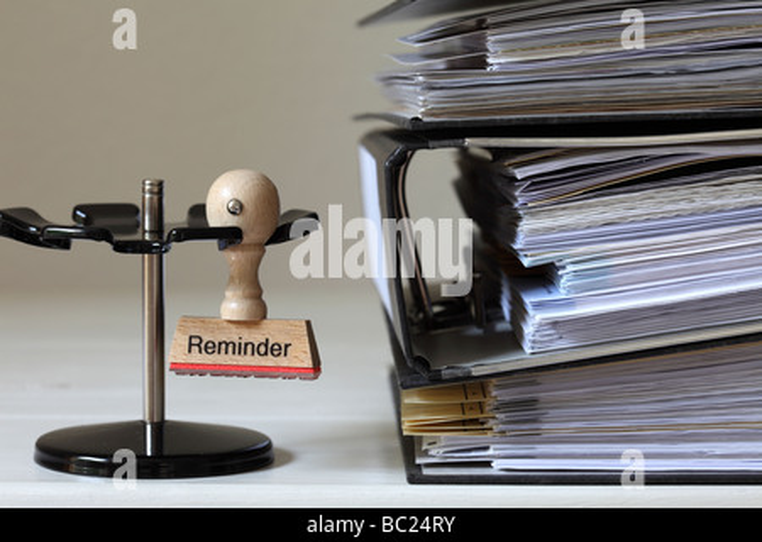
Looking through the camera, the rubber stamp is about 73.8 centimetres away.
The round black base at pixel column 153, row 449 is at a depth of 74.1 centimetres.
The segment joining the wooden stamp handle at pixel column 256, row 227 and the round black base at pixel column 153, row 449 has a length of 9.6 centimetres.
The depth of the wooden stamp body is 73.0 centimetres.
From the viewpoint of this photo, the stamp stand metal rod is 75.2 centimetres away.
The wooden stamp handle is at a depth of 74.1 centimetres.
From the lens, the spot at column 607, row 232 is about 74.1 centimetres away.
